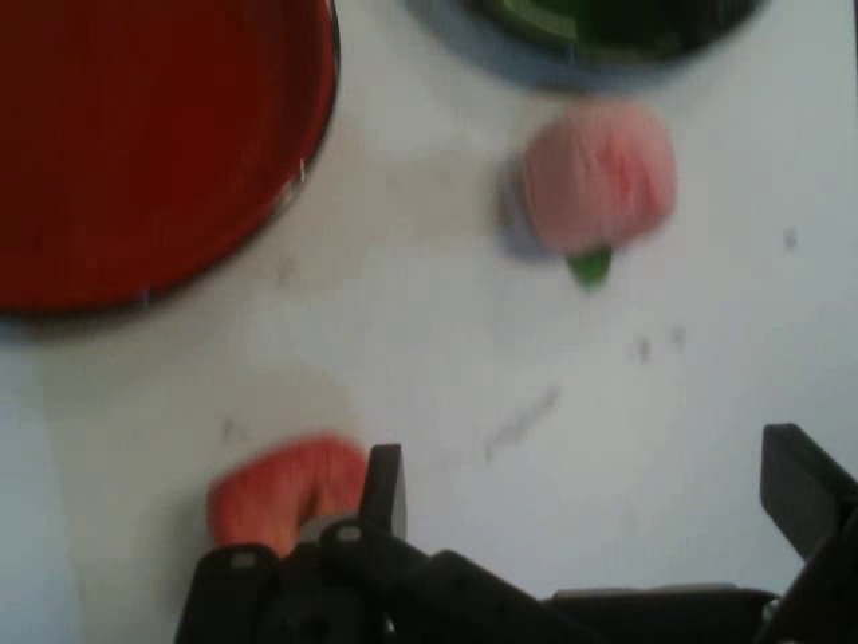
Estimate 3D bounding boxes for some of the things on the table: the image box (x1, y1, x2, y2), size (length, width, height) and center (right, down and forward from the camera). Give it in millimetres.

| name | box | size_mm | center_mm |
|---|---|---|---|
| pink peach toy | [522, 98, 677, 284] | [68, 62, 65] | [77, -62, 391] |

